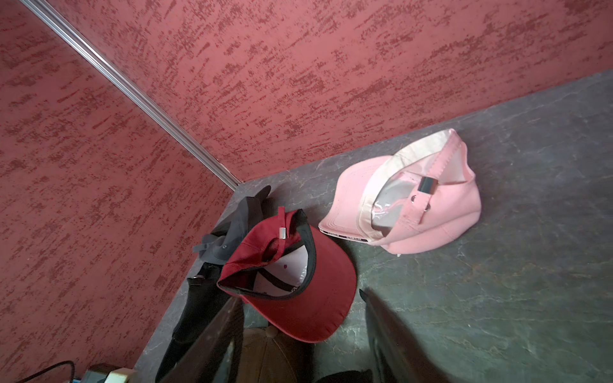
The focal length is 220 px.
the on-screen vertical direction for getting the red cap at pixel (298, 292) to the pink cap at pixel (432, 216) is up
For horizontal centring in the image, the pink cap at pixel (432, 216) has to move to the left.
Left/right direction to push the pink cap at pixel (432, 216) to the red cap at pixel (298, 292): left.
